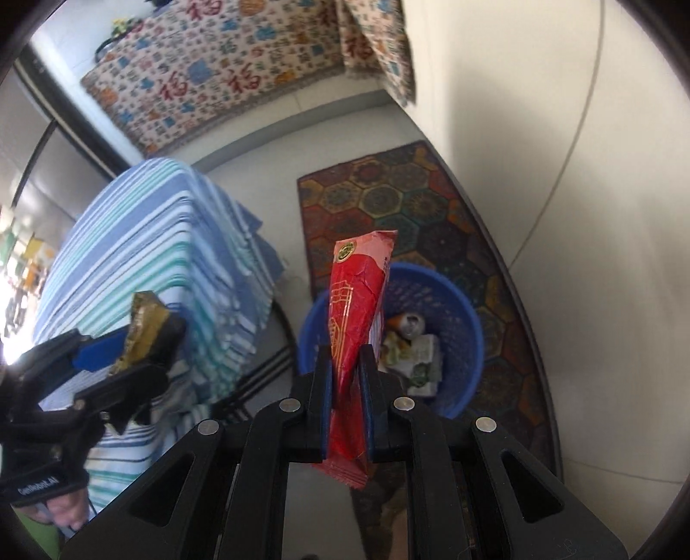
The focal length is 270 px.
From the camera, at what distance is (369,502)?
17.19 inches

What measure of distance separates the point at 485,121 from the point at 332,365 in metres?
0.45

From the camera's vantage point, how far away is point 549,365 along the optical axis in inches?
13.36

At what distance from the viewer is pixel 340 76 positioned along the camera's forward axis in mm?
762

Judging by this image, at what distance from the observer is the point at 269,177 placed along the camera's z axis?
2.975ft

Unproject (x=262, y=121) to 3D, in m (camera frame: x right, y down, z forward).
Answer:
(-0.317, -0.649, 0.876)

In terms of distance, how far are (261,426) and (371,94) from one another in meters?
1.14

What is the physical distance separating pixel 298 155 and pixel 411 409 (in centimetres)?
101.3

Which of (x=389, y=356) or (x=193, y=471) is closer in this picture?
(x=193, y=471)

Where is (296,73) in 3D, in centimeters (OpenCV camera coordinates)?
(-16.5, -74.8, 71.2)

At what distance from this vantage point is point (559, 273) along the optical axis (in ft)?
0.91

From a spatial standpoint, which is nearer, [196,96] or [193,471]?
[193,471]

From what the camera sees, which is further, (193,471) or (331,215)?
(331,215)

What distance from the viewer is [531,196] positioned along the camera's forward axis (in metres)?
0.30

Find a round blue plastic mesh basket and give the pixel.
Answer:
(456, 301)

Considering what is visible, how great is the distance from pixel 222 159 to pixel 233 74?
0.41m

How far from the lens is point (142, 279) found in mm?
215

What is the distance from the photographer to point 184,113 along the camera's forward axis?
28.03 inches

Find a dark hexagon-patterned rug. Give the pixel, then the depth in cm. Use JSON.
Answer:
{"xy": [380, 202], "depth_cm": 73.6}
